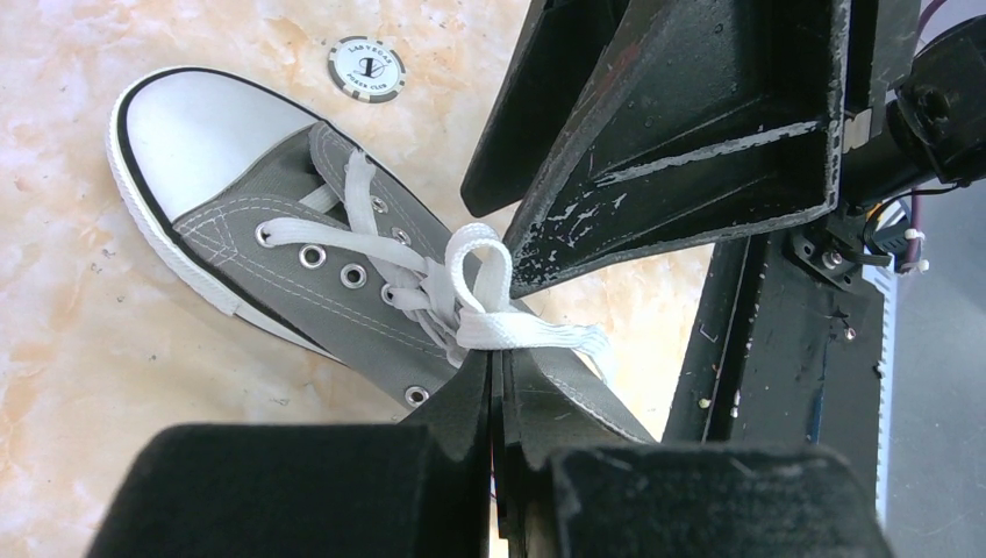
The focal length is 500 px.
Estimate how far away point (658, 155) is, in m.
0.114
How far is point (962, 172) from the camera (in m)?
0.304
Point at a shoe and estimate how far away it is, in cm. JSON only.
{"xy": [281, 221], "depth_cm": 17.0}
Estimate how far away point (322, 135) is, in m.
0.200
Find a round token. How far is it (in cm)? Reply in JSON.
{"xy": [368, 72], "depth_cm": 26.2}
